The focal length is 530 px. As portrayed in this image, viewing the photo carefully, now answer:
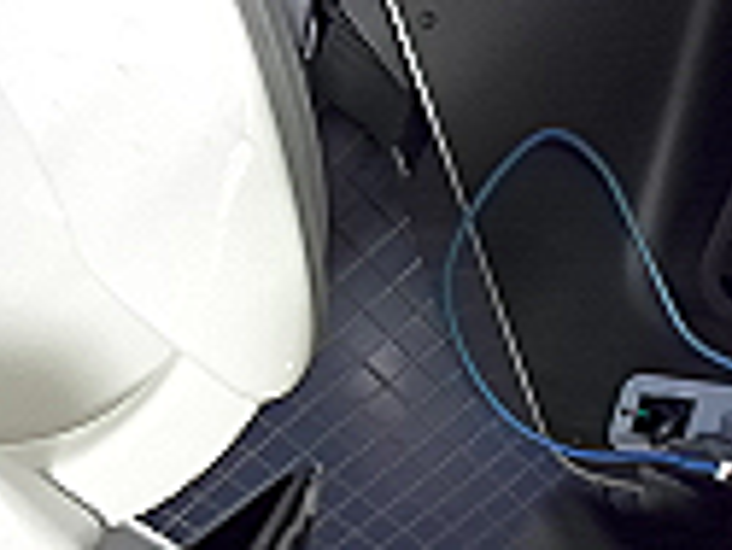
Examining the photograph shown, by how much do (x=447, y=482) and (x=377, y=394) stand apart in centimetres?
19.4

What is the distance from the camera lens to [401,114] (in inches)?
12.66

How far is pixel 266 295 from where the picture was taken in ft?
0.610

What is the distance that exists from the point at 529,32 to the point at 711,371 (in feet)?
0.802

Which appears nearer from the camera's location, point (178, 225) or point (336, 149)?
point (178, 225)

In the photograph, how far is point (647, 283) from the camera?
31.6 centimetres

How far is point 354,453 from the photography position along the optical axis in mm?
756

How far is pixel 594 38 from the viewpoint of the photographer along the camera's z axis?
0.917ft

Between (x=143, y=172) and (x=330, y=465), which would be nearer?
(x=143, y=172)

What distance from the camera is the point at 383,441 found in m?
0.753

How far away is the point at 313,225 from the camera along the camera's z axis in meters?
0.186

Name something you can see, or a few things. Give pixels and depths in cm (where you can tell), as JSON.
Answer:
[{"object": "dark blue floor tiles", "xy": [389, 424], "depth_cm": 74.3}, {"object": "blue cable", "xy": [453, 295]}]

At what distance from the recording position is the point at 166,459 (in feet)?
0.779

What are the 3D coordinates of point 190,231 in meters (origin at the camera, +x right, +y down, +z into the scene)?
(-0.058, -0.015, 0.179)

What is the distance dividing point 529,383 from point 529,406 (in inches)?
0.60

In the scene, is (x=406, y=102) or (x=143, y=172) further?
(x=406, y=102)

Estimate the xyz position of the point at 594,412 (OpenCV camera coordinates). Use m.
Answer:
(0.151, 0.091, 0.336)

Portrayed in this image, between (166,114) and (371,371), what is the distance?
0.582m
